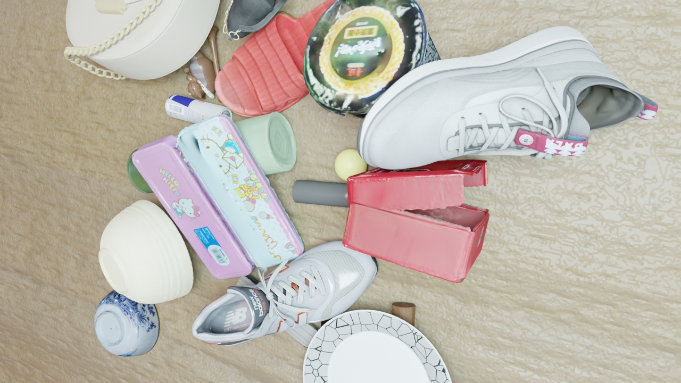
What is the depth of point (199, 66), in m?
0.65
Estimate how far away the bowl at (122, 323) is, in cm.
74.6
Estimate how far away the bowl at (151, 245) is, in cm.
67.0
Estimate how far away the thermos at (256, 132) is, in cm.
65.0
